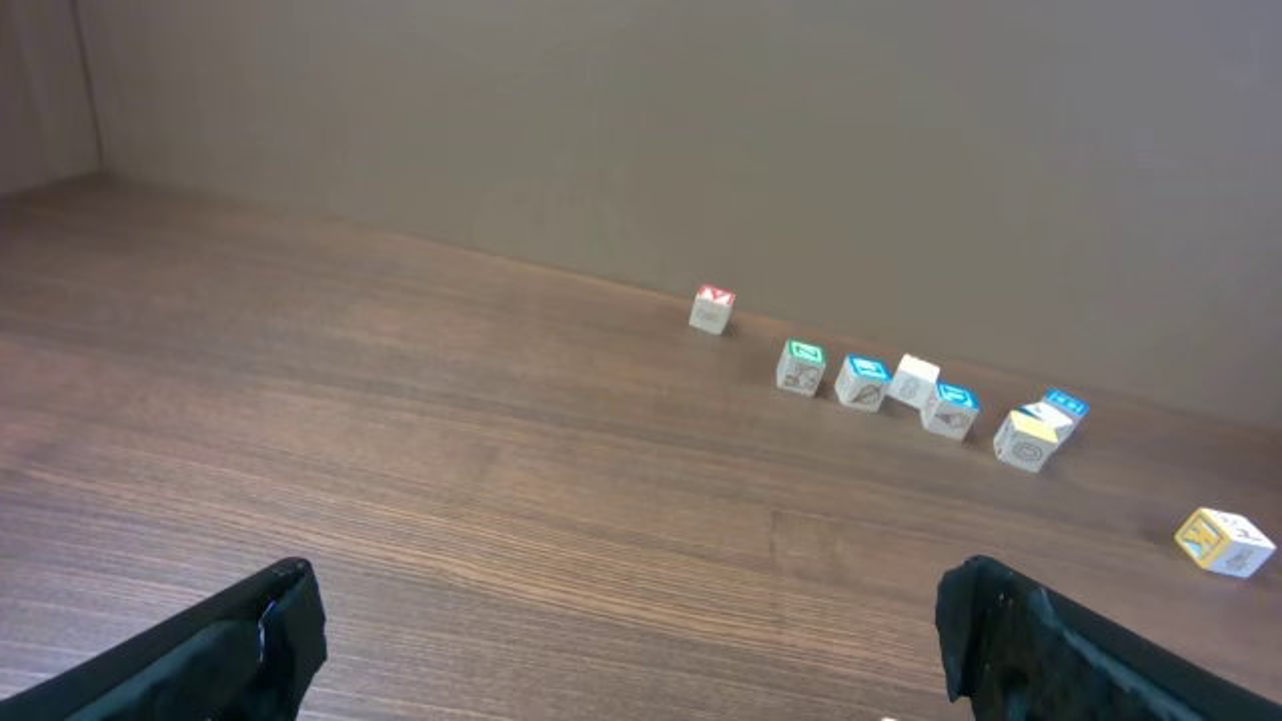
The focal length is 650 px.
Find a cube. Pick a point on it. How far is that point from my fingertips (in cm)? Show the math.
Where the fingertips would meet: at (637, 592), depth ≈ 9.5 cm
Cube: at (1222, 541), depth ≈ 41.2 cm
Forward = object depth − fingertip depth = 41.2 − 9.5 = 31.7 cm
Right of the fingertips ≈ 37.2 cm
Down from the fingertips ≈ 8.1 cm
Total distance = √(forward² + right² + down²) = √(31.7² + 37.2² + 8.1²) = 49.5 cm
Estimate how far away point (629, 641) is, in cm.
28.5
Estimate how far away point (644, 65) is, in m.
0.535
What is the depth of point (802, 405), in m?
0.498
